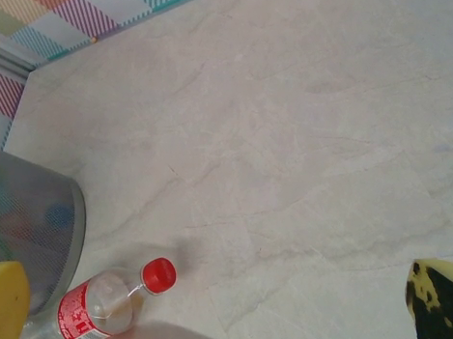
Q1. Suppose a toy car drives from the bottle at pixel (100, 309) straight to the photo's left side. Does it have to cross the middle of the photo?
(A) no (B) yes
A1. A

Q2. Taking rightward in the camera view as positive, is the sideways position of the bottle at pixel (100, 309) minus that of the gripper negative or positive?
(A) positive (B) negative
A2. B

